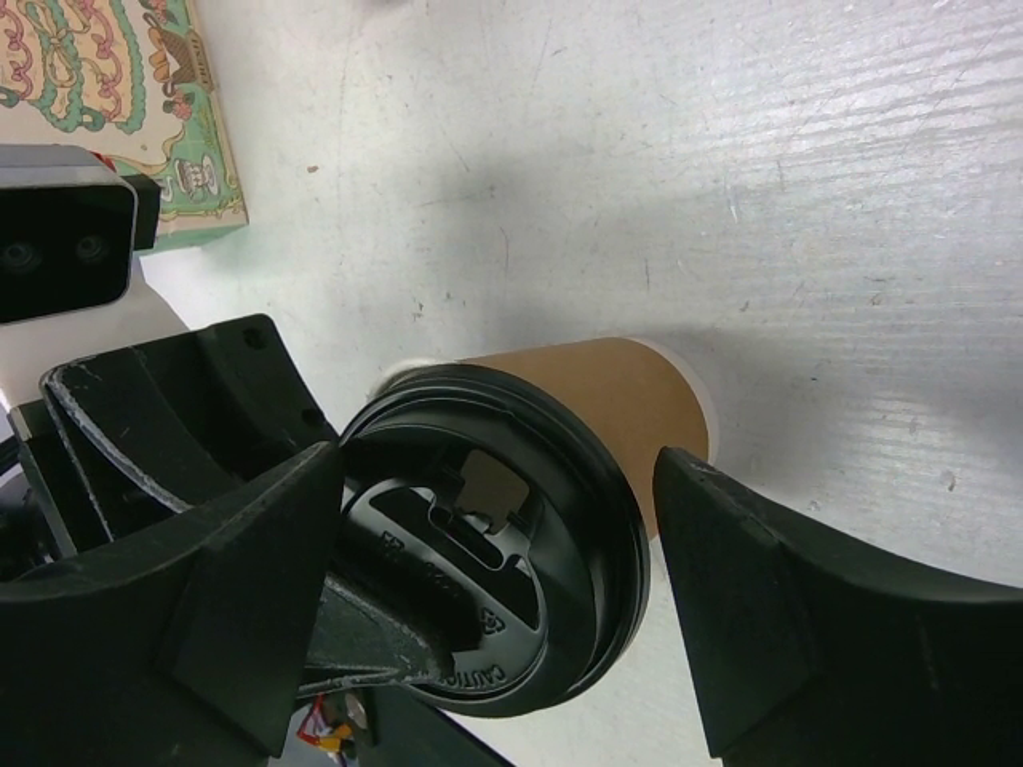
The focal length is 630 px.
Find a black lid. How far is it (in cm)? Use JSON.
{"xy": [485, 491], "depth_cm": 14.0}
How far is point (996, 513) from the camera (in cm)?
15.7
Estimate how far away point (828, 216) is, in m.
0.168
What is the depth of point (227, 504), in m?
0.103
